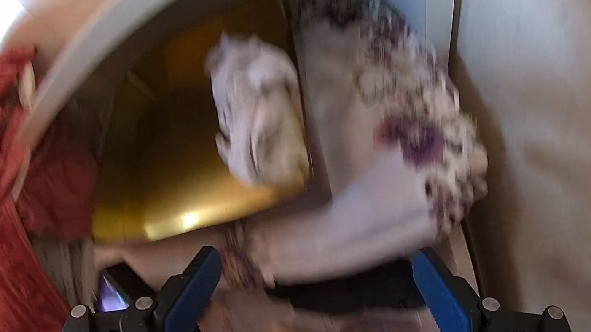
Set the gripper width for the crumpled white rag: how wide is it (centimeters)? Just the number. 6.5
Ranking the gold tray and the crumpled white rag by distance from the camera, which comes out farther? gold tray
